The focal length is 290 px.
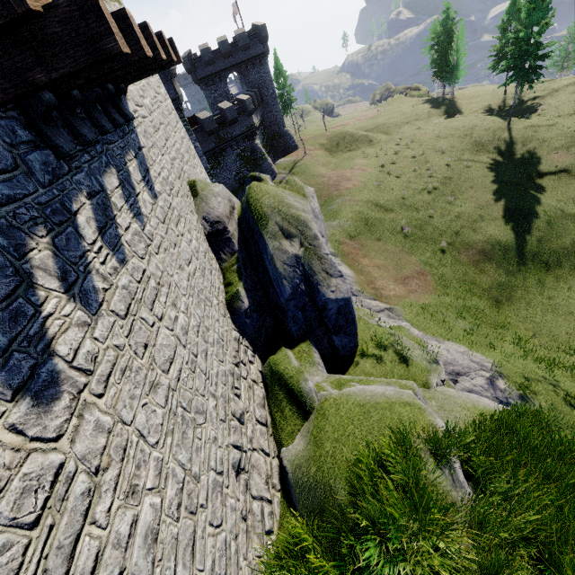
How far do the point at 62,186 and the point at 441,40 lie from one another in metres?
66.1

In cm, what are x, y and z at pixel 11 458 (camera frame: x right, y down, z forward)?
(-225, 140, 235)

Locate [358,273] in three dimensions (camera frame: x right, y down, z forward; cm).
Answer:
(553, -108, 2225)

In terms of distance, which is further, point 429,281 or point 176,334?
point 429,281

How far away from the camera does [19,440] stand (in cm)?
245

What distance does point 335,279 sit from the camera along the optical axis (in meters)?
11.3

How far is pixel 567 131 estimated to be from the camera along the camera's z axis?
32.8 meters

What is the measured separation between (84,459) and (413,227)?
2880cm

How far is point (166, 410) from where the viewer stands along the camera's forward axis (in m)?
4.58

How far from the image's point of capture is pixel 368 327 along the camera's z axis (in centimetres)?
1441

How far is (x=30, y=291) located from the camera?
304 centimetres

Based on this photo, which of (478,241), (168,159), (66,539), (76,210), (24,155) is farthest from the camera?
(478,241)

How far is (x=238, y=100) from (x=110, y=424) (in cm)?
3936

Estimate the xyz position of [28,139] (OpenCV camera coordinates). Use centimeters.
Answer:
(-341, -194, 378)

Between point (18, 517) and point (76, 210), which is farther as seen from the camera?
point (76, 210)

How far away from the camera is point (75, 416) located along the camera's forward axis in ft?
9.95

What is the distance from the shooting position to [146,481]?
366 cm

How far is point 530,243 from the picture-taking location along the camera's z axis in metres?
25.0

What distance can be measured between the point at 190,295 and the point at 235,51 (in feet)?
146

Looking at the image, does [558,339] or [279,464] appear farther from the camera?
[558,339]

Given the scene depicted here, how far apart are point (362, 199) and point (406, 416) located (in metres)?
25.4

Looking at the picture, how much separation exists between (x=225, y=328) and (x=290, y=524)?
5114 millimetres

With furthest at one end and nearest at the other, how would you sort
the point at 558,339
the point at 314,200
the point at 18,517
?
1. the point at 558,339
2. the point at 314,200
3. the point at 18,517
